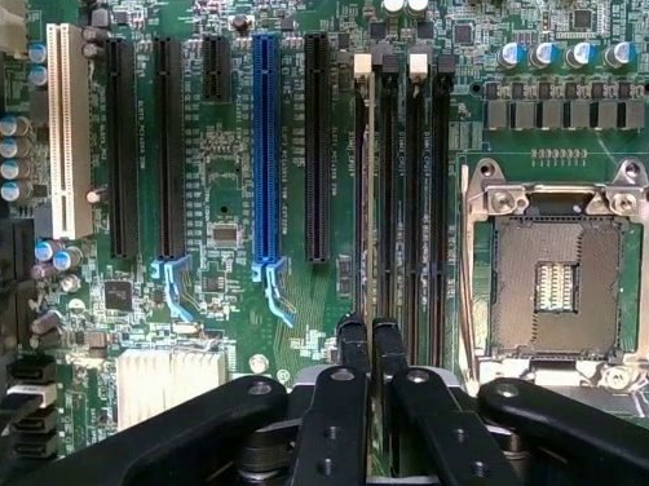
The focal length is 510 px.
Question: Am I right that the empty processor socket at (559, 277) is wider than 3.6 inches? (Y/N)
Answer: N

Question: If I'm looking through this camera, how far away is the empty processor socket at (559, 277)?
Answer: 8.0 inches

